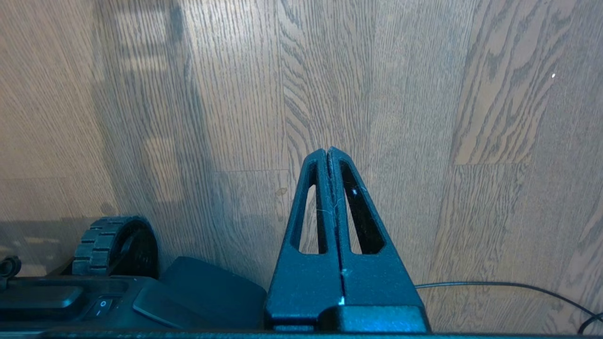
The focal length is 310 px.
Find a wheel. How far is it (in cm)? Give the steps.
Position in the image: (116, 251)
Edge pixels: (79, 245), (157, 247)
Size in the image = √((157 − 79)² + (247 − 245)²) = 78 px
Real size ≈ 12.0 cm
Distance = focal length × real size ÷ size in the image = 310 × 12.0 ÷ 78 = 47.7 cm
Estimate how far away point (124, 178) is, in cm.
51.1
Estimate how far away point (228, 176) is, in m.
0.500
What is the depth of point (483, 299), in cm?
58.3
